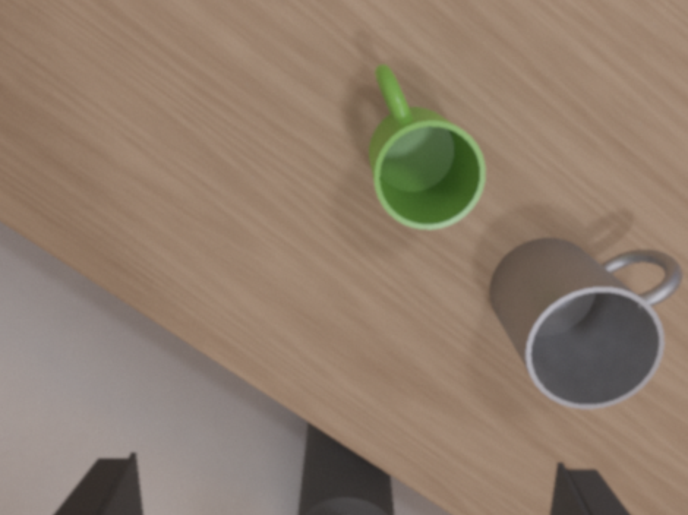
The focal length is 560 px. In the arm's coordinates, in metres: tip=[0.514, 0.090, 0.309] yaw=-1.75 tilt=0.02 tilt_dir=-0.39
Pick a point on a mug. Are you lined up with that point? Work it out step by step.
Mug: pixel (422, 163)
Where the gripper would land: (347, 169)
Gap right in the picture ≈ 0.056 m
Gap up in the picture ≈ 0.006 m
Picture right, in the arm's axes = (cos(yaw), sin(yaw)) = (cos(-1.75), sin(-1.75)) = (-0.178, -0.984)
Picture up, in the arm's axes = (-sin(yaw), cos(yaw)) = (0.984, -0.178)
Move = gap right * picture right + gap up * picture up = 0.056 * (-0.178, -0.984) + 0.006 * (0.984, -0.178) = (-0.004, -0.056) m
New position = tip + move = (0.514, 0.090) + (-0.004, -0.056) = (0.510, 0.034) m
Distance to move = sqrt((-0.004)^2 + (-0.056)^2) = 0.056 m
Lined up (within 0.02 m)? 0.056 >= 0.02, so no
